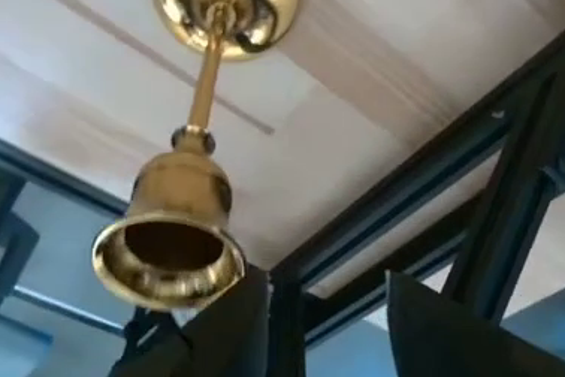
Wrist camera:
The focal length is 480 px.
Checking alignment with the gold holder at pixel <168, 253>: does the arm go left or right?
left
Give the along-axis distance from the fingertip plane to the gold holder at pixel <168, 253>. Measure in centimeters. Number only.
2.2
